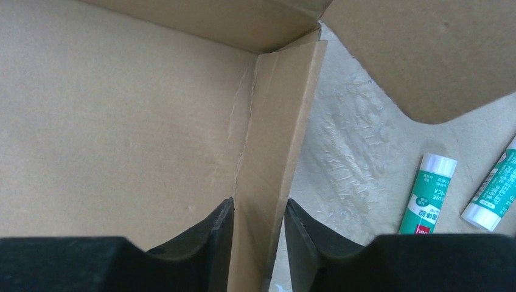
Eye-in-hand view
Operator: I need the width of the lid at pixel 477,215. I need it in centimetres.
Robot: 1.4 cm.
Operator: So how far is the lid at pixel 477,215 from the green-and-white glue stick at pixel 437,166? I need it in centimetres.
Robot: 5.0 cm.
